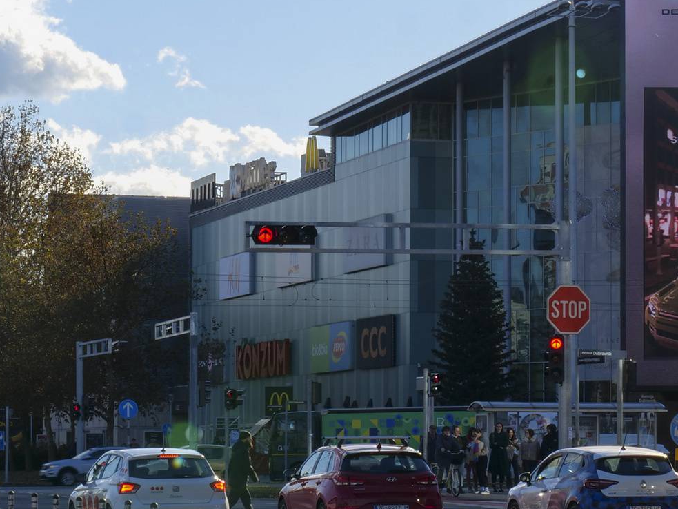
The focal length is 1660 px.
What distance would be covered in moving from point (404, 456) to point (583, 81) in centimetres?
4726

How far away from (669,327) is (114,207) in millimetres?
25060

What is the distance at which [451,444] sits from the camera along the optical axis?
43.7 meters

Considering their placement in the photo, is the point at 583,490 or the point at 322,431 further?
the point at 322,431

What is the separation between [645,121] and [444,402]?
14046 millimetres

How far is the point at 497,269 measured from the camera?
7185cm

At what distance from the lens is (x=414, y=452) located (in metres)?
25.6

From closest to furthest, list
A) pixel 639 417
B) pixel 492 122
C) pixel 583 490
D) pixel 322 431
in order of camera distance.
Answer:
pixel 583 490
pixel 639 417
pixel 322 431
pixel 492 122

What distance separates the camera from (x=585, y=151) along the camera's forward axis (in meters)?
69.2

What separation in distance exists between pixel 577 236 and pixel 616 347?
4793mm

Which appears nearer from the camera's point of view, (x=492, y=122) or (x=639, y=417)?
(x=639, y=417)

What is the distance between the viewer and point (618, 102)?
6895 centimetres

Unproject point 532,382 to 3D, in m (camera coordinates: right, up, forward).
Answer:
(8.11, -5.39, 69.40)

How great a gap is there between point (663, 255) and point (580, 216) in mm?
5032

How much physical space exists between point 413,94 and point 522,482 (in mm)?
50291

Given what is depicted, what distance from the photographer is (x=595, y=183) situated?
2700 inches

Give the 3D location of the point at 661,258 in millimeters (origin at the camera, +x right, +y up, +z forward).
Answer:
(12465, -158, 63777)

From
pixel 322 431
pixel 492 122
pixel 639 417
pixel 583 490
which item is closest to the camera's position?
pixel 583 490

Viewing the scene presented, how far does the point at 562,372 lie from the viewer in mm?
30800

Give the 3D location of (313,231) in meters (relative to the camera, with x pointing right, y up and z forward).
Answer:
(-0.46, 0.42, 30.01)

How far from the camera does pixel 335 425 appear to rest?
56937 mm

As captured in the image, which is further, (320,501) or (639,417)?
(639,417)

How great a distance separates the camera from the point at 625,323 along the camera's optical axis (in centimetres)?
6401
